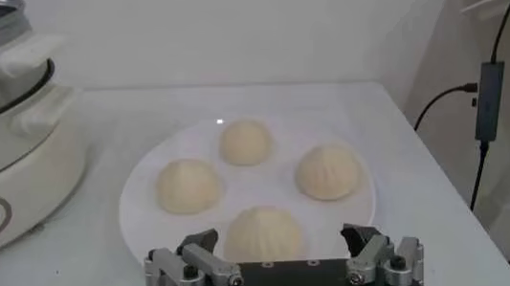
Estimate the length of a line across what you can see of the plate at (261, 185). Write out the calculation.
Actual size ≈ 31.6 cm
Edges: (123, 192), (373, 185)
Size in the image = √((373 − 123)² + (192 − 185)²) = 250 px
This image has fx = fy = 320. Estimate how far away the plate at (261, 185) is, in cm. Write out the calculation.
Depth = focal length × actual size / size in the image = 320 × 31.6 / 250 = 40.4 cm
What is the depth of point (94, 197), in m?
0.415
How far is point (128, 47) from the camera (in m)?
0.637
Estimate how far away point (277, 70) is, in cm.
65.8
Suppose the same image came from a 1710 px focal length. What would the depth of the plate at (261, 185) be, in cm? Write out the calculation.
Depth = focal length × actual size / size in the image = 1710 × 31.6 / 250 = 216.1 cm
